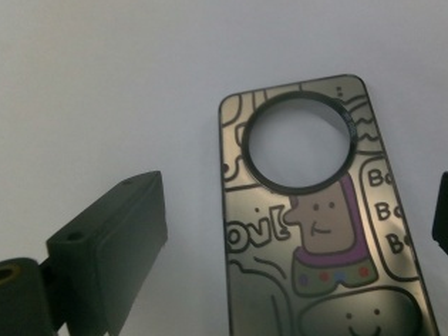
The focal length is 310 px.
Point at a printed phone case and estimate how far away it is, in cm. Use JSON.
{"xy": [324, 279], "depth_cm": 12.7}
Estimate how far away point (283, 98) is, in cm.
16.6
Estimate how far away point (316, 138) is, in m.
0.162
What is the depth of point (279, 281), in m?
0.129
